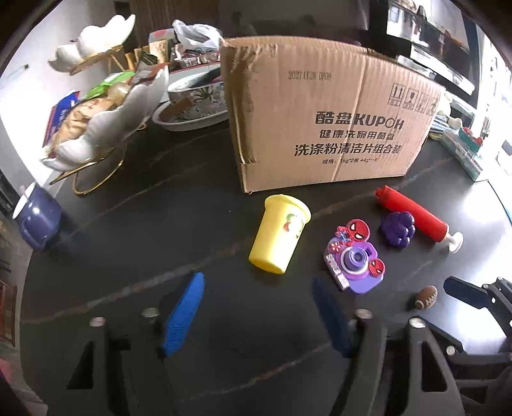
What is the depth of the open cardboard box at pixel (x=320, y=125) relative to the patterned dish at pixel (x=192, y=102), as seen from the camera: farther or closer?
closer
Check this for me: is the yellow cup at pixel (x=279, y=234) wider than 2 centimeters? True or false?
true
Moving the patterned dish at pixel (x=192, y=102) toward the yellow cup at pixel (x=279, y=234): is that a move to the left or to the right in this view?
right
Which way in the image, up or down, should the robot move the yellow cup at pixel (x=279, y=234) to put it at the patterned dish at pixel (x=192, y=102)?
up
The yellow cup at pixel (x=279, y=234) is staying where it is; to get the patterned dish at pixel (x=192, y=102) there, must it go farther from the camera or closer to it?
closer
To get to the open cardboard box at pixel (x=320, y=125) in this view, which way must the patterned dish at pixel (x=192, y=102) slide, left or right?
right
